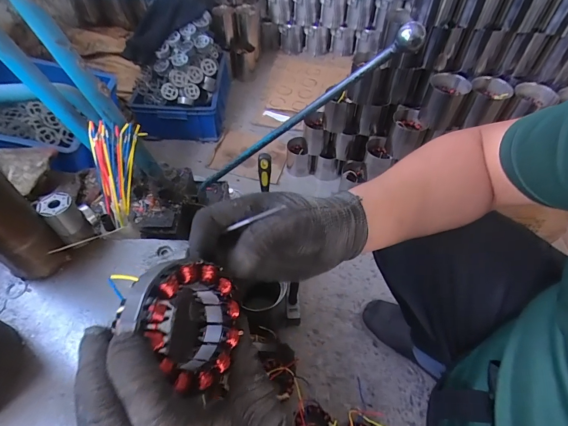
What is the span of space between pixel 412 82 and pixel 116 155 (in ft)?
2.434

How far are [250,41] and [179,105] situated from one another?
24.86 inches

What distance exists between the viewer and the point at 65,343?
15.17 inches

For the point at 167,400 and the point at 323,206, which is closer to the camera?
the point at 167,400

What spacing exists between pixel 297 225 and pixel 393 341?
0.652 metres

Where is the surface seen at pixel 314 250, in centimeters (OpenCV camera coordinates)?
(2.6, 3.1, 28.8)

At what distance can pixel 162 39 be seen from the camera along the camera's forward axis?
109.2cm

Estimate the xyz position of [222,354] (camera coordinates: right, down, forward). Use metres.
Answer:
(-0.043, 0.099, 0.242)

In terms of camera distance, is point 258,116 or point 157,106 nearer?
point 157,106

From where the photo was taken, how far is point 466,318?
458 millimetres

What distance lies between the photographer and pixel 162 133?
1.222 m

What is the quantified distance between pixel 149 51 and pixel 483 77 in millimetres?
961

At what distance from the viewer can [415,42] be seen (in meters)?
0.359

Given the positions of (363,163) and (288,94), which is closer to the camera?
(363,163)

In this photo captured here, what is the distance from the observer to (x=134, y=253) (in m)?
0.458

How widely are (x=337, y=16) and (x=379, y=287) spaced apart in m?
1.318

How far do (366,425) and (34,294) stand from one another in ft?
2.108

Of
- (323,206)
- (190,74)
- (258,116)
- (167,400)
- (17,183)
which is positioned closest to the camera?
(167,400)

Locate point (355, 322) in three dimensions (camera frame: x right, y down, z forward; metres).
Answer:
(0.176, 0.269, 0.847)

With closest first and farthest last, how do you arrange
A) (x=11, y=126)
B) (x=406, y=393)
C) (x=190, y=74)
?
(x=406, y=393)
(x=11, y=126)
(x=190, y=74)

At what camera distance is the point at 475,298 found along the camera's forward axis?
1.488ft

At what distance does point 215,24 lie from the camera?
1.425 m

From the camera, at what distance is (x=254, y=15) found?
4.711 ft
